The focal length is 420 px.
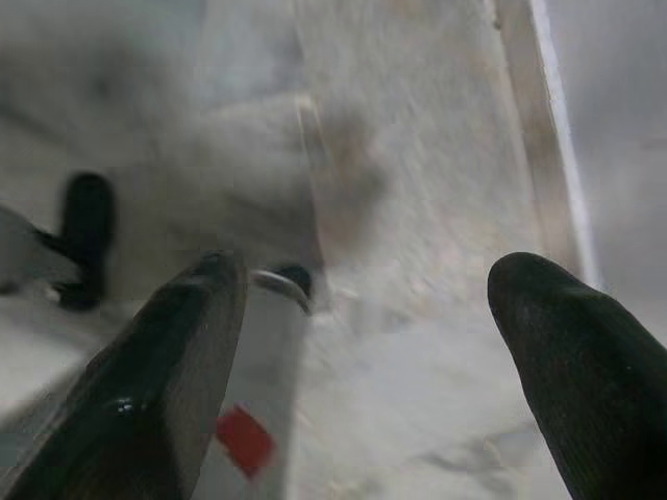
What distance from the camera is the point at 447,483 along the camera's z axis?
63.4cm

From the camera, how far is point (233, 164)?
601 millimetres

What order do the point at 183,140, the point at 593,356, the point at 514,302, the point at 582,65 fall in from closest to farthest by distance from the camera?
the point at 593,356 → the point at 514,302 → the point at 582,65 → the point at 183,140

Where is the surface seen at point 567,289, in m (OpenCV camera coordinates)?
(0.042, 0.008, 0.076)

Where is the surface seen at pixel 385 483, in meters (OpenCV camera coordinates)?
(0.077, 0.363, 0.633)

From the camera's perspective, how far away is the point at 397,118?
0.602 m

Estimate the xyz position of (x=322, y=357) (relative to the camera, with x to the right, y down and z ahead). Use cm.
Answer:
(-1.7, 16.7, 61.9)

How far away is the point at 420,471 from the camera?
0.632m

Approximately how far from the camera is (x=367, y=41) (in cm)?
59.5

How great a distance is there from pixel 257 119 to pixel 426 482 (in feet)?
1.948

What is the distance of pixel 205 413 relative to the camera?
0.247 feet

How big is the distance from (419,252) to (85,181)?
48.4cm

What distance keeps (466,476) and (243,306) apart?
26.25 inches

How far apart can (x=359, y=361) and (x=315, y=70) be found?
425mm

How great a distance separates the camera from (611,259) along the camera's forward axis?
486 millimetres

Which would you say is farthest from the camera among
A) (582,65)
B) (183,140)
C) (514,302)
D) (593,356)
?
(183,140)

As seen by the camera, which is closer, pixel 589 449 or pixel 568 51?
pixel 589 449

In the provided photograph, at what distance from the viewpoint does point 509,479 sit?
0.633m

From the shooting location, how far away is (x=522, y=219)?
60.5 cm

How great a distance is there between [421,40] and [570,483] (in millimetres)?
616

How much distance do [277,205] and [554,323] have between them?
21.64 inches

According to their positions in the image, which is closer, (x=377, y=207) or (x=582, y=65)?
(x=582, y=65)

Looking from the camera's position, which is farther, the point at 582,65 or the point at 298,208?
the point at 298,208
